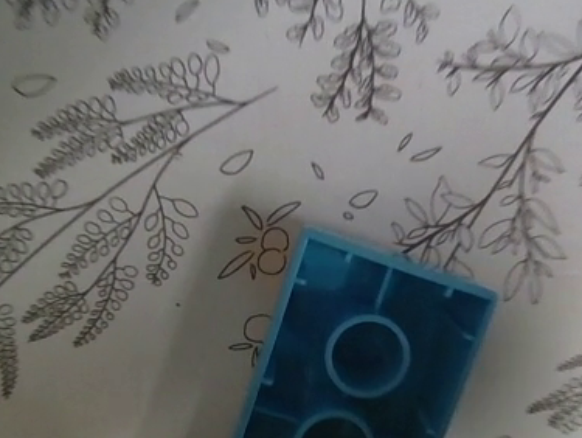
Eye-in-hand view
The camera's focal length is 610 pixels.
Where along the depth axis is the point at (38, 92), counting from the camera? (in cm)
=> 11.2 cm.
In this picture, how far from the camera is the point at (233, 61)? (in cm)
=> 11.1 cm.
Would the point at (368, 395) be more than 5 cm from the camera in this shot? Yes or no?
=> Yes.
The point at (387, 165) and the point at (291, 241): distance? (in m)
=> 0.022 m.
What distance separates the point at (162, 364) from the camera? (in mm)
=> 114 mm.
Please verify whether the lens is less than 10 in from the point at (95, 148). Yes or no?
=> Yes.
